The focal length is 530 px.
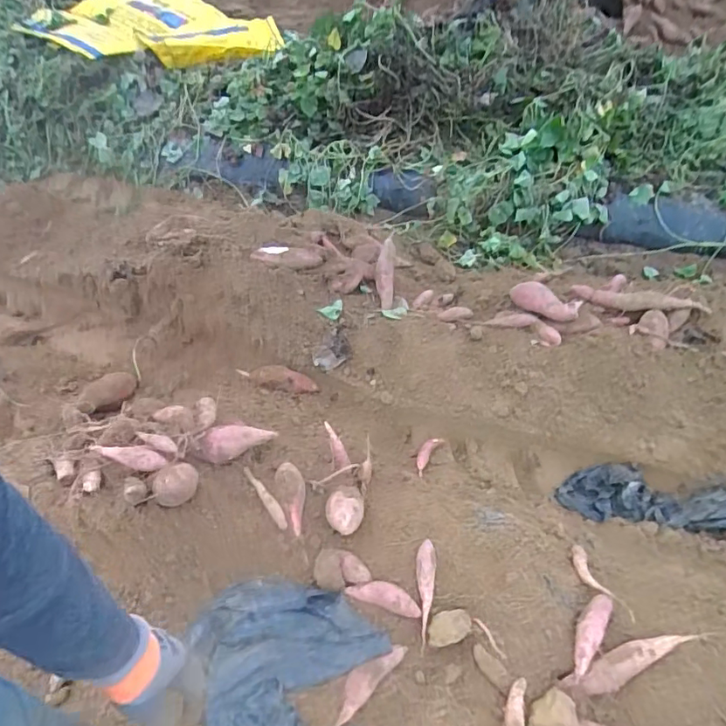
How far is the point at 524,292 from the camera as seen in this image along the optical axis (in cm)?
167.2

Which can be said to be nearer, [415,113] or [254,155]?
[415,113]

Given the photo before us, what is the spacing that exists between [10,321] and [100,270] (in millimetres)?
463

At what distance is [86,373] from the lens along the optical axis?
166.9 centimetres

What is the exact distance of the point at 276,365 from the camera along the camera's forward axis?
166.2 cm

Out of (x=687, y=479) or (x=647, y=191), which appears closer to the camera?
(x=687, y=479)

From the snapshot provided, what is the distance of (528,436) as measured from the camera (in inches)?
59.14

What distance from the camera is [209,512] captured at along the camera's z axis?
1.177m

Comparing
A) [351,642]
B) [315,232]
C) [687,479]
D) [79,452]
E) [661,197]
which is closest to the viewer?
[351,642]

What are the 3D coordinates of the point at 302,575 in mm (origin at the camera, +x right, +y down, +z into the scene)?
(-135, 473, 1191)

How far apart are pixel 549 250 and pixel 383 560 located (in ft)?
4.842

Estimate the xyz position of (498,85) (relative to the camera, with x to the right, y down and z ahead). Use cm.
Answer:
(53.3, -109.4, 208.2)

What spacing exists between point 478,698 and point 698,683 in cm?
42.0

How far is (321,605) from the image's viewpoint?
1.115 meters

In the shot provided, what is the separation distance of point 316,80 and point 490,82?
75.5 centimetres

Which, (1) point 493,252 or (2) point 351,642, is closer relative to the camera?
(2) point 351,642

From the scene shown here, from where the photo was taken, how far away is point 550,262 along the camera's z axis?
2179 mm

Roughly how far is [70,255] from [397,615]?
5.620 feet

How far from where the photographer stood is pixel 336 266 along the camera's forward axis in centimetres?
177.4

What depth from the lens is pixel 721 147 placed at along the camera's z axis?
80.82 inches

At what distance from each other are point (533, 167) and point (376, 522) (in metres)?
1.501

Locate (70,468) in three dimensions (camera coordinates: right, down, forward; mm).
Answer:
(-655, 236, 1182)

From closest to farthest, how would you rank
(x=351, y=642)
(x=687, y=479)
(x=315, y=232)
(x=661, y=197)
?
(x=351, y=642)
(x=687, y=479)
(x=315, y=232)
(x=661, y=197)
